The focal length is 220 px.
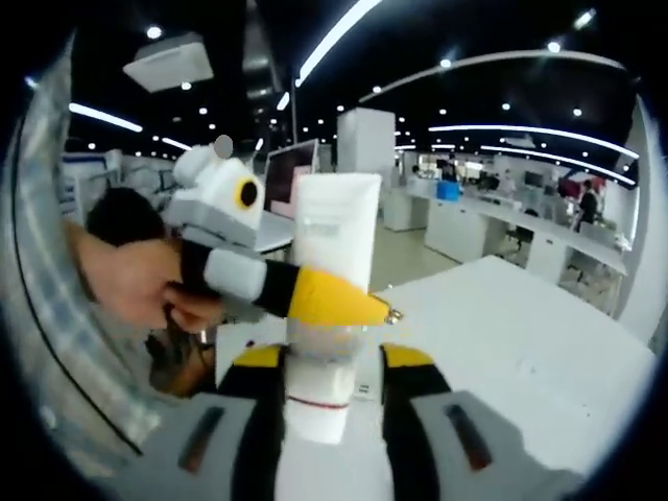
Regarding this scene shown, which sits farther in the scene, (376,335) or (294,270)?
(376,335)

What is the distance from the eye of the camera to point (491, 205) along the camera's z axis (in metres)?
2.742

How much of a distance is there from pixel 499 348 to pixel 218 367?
614 millimetres

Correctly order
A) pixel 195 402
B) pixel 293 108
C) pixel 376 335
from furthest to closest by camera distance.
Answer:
1. pixel 293 108
2. pixel 376 335
3. pixel 195 402

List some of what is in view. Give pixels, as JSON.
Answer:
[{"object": "white tube", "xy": [336, 230]}, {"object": "bench", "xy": [522, 334]}]

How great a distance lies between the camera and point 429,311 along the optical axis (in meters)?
0.528

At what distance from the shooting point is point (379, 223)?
13.288 ft

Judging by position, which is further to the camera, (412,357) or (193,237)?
(193,237)

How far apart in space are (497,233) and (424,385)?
10.421 ft

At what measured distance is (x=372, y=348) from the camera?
42.1cm

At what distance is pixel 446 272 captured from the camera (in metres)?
0.733

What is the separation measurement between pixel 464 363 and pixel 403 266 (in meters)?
2.146

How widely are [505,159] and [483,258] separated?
17.853ft

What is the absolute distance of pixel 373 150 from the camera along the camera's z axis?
4222 millimetres

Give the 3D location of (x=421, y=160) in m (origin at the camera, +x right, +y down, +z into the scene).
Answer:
(2.239, -2.284, 4.983)

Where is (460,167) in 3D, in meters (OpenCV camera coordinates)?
(3.187, -2.049, 4.560)

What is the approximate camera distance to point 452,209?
241.2 cm

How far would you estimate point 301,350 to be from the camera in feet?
0.328
